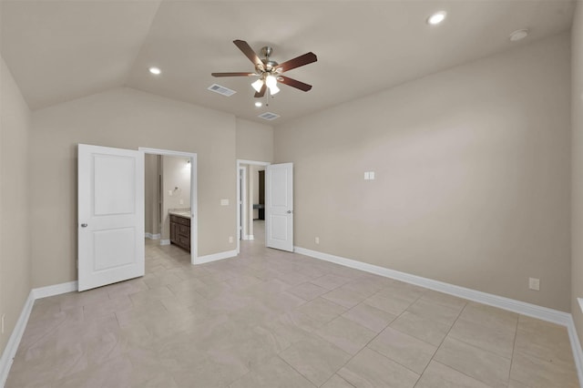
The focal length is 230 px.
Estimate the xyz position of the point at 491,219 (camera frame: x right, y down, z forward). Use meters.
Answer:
(2.50, 0.31, 2.94)

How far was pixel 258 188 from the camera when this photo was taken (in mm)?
12430

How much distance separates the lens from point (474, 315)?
105 inches

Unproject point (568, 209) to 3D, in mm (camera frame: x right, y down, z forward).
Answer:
(2941, 169, 2490)

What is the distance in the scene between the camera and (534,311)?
264cm

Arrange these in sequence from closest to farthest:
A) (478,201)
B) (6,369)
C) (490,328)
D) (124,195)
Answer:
(6,369) < (490,328) < (478,201) < (124,195)

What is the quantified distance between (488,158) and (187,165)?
22.3ft

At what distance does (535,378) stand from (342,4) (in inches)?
135

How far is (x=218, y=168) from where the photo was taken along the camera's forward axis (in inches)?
193

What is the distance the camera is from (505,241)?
2.85 metres

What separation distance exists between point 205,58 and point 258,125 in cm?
283

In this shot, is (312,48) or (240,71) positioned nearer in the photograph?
(312,48)

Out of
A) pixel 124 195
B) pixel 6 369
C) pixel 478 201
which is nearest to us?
pixel 6 369

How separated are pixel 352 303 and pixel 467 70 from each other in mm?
3390

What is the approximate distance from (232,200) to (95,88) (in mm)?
2868

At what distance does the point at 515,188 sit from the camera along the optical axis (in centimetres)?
279

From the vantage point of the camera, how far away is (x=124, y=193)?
3643 millimetres

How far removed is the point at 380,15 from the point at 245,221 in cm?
592

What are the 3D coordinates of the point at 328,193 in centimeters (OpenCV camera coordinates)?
(76, -1, 482)

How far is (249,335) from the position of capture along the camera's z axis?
7.50ft

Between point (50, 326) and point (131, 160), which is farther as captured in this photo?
point (131, 160)

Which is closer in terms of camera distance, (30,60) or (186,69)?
(30,60)

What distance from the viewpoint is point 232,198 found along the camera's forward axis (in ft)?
16.9
